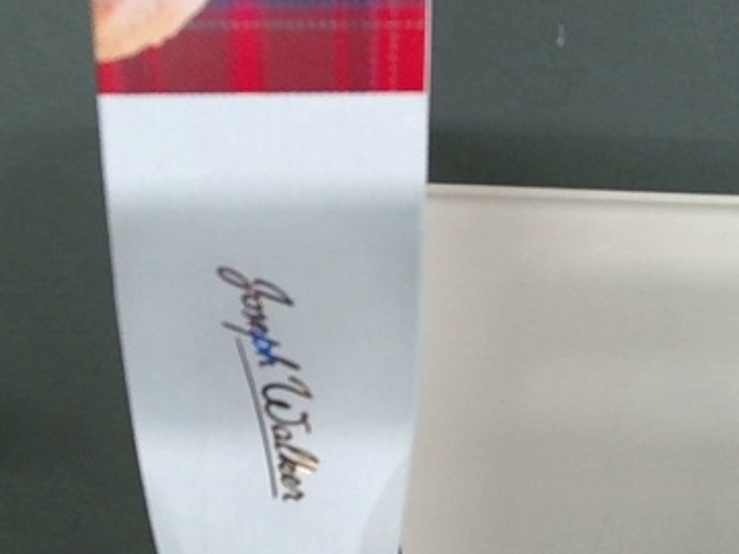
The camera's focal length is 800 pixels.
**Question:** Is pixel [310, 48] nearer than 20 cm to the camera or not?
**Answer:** Yes.

